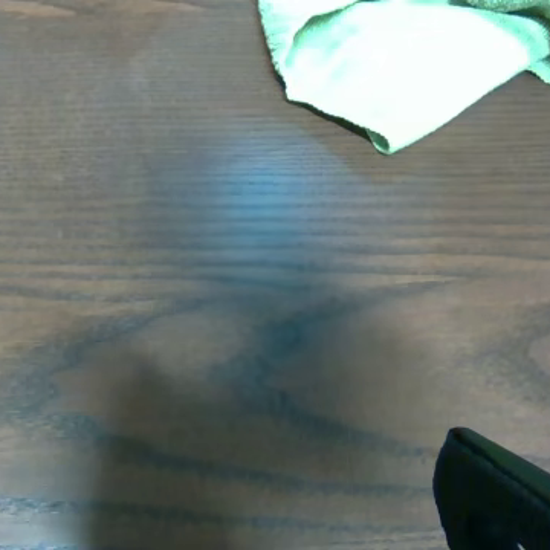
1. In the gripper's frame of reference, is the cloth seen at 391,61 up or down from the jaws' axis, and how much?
5.9 cm up.
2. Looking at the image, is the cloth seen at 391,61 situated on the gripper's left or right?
Right.
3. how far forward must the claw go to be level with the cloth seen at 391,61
Around 22.0 cm.
